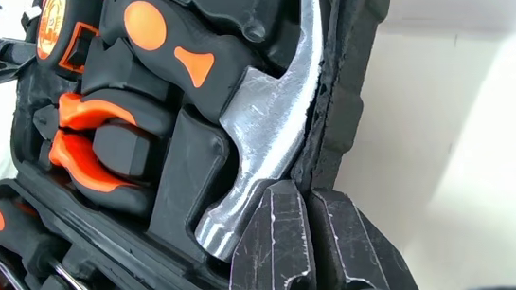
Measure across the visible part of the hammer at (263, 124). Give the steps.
Real span ≈ 7.9 cm
Edges: (202, 246), (319, 14)
Apparent span = √((319 − 202)² + (246 − 14)²) = 260 px
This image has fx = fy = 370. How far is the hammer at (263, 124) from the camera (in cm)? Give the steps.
Depth = focal length × real span ÷ apparent span = 370 × 7.9 ÷ 260 = 11.2 cm
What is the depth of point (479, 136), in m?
0.147
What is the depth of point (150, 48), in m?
0.138
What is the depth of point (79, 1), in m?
0.191
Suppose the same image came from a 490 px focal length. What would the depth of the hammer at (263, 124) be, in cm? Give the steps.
Depth = focal length × real span ÷ apparent span = 490 × 7.9 ÷ 260 = 14.9 cm
